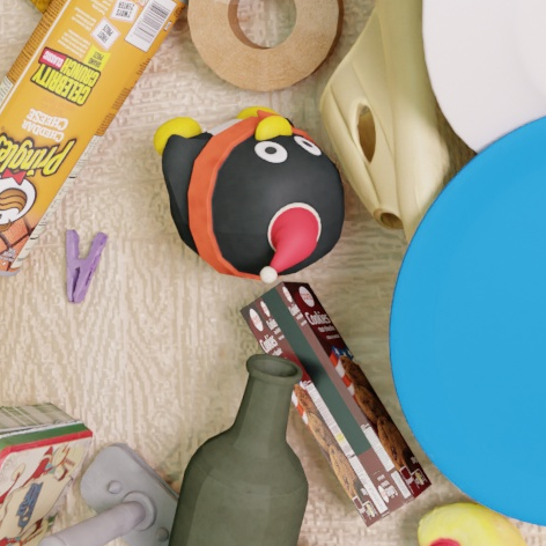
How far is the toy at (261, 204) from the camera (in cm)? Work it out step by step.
Edge pixels: (166, 190), (344, 190)
Physical span: about 10.3 cm
Span in the image = 344 - 166 = 178 px
Focal length: about 1060 px
Depth = focal length * physical span / span in the image = 1060 * 10.3 / 178 = 61.3 cm
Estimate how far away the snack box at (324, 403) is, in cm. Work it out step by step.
Edge pixels: (267, 290), (400, 507)
Physical span: about 14.9 cm
Span in the image = sqrt((400 - 267)^2 + (507 - 290)^2) = 255 px
Depth = focal length * physical span / span in the image = 1060 * 14.9 / 255 = 61.9 cm
